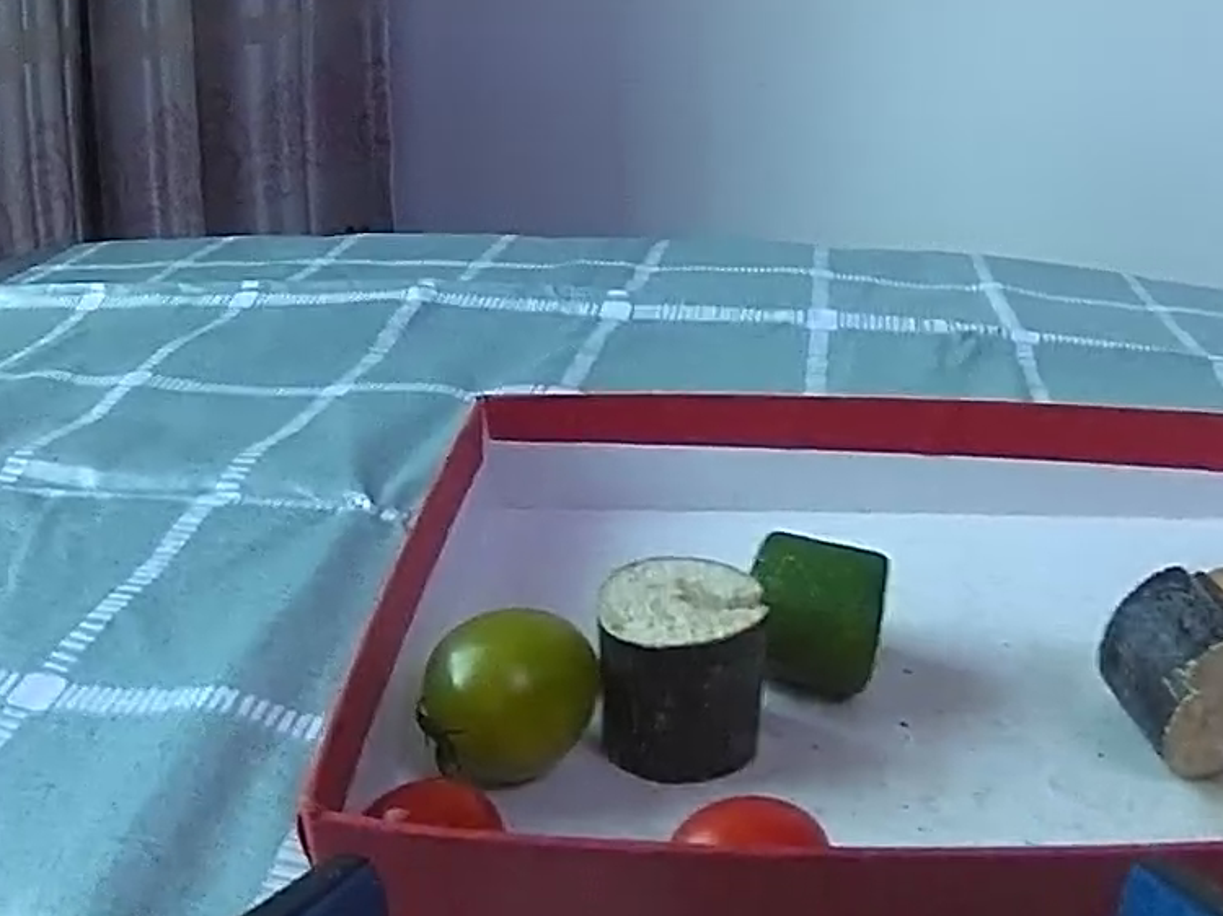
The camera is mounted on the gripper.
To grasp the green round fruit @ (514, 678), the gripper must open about 34mm.
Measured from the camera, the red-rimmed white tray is 242mm away.
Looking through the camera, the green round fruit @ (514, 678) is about 223mm away.
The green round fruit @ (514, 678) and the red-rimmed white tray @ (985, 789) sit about 96mm from each other.
